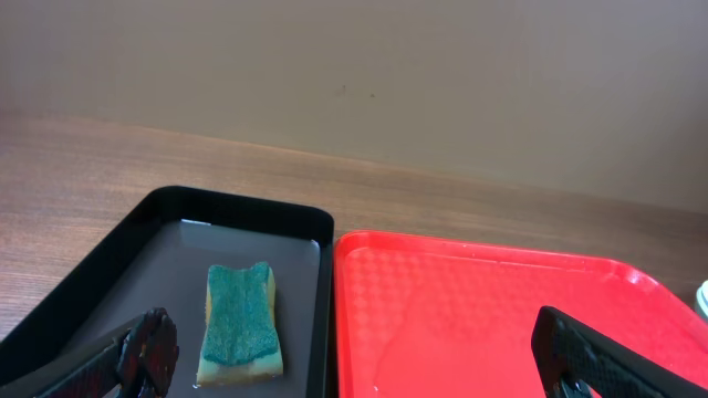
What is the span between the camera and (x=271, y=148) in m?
0.602

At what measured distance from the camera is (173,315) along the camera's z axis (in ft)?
0.934

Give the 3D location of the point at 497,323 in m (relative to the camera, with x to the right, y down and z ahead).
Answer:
(0.138, 0.120, 0.348)

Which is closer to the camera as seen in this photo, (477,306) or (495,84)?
(477,306)

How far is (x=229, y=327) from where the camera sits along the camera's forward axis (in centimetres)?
25.3

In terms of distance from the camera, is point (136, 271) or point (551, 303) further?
point (551, 303)

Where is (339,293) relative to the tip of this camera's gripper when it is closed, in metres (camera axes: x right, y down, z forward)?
(-0.014, 0.052, 0.236)

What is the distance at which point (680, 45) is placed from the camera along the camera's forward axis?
22.32 inches

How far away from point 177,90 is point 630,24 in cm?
69.7

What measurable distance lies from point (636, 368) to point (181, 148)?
1.916 ft

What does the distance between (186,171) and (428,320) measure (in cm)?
36.7

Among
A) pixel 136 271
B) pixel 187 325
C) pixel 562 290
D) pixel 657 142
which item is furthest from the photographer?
pixel 657 142

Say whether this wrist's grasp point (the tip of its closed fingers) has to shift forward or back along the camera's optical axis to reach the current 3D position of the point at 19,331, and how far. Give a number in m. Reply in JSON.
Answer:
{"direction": "forward", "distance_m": 0.120}

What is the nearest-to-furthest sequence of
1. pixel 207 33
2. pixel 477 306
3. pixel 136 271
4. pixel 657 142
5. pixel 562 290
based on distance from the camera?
pixel 136 271
pixel 477 306
pixel 562 290
pixel 207 33
pixel 657 142

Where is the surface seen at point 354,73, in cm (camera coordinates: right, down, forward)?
(-0.1, -19.4, 54.8)

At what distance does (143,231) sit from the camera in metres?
0.346

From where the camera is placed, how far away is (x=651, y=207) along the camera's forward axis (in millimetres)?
723

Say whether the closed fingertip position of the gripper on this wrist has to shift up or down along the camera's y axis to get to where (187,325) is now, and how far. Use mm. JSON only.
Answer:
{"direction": "down", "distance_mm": 64}

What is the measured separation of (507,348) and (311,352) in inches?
7.00

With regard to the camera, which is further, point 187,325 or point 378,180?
point 378,180

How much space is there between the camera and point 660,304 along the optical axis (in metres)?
0.420

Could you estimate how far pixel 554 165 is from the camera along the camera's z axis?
665 mm

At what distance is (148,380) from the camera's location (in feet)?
0.275

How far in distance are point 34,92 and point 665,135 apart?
104.9cm

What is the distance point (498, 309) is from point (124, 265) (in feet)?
1.176

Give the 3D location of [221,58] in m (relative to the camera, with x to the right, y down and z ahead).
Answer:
(-0.195, -0.208, 0.522)

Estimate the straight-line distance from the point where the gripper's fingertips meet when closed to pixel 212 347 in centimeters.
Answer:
18.1
